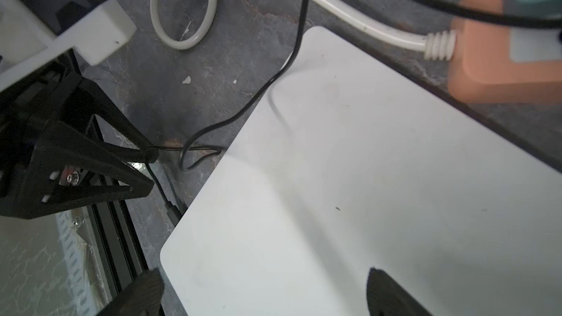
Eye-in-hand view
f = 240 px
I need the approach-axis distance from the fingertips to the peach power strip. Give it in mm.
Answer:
Something like 31mm.
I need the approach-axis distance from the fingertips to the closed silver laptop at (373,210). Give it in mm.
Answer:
Something like 37mm.
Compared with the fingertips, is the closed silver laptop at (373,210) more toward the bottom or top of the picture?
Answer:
The closed silver laptop at (373,210) is nearer the top of the picture than the fingertips.
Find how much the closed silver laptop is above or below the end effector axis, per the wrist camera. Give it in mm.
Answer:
Offset is 3mm up.
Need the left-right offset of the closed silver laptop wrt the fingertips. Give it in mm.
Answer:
Roughly 56mm right.
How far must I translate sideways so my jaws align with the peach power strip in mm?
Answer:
Something like 98mm right.
